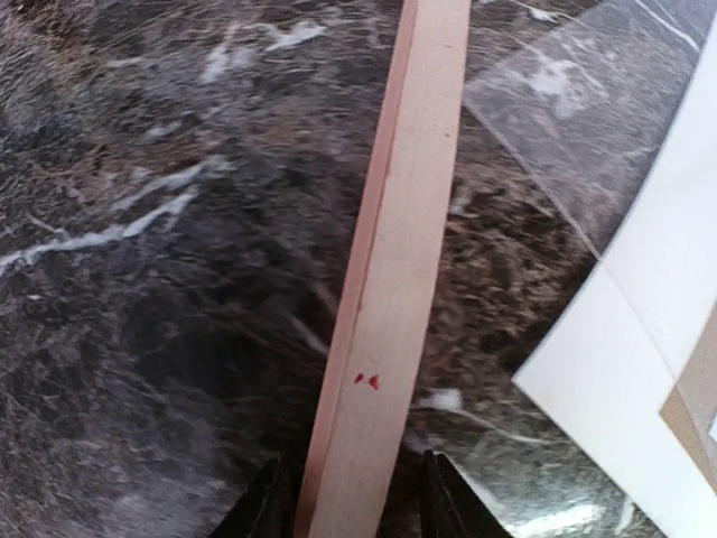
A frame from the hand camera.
what depth is the spot at (668,253) at
A rough figure will do. Tell me briefly. -> The range from the camera to the spot at (668,253) is 102 millimeters.
how far apart the spot at (319,284) and the spot at (668,253)
A rough figure will do. Tell me briefly. -> The Euclidean distance from the spot at (319,284) to the spot at (668,253) measures 119 millimeters.
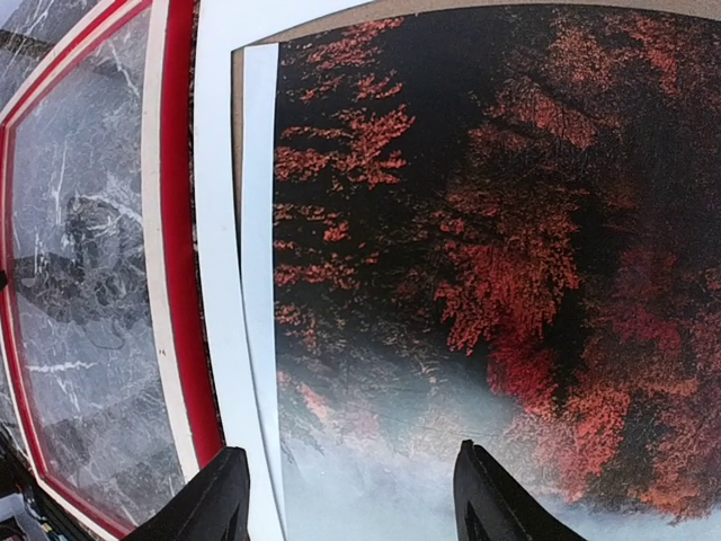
what depth is the spot at (270,480) at
A rough figure will do. Tell me briefly. -> The range from the camera to the spot at (270,480) is 169 millimeters.
how far apart the spot at (219,188) and the spot at (270,480)
A rough figure will do. Tell me briefly. -> The Euclidean distance from the spot at (219,188) to the spot at (270,480) measures 143 millimeters.
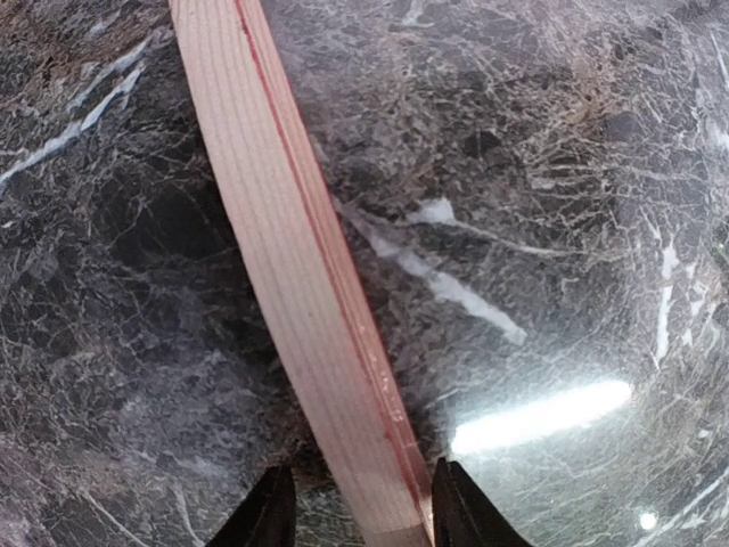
what depth is the spot at (482,87) at
A rough figure will do. Tell me briefly. -> The range from the camera to the spot at (482,87) is 91 millimeters.
how far apart the spot at (468,114) and the spot at (482,87)
A rough figure will do. Tell me briefly. -> The Euclidean distance from the spot at (468,114) to the spot at (482,87) measures 9 millimeters.
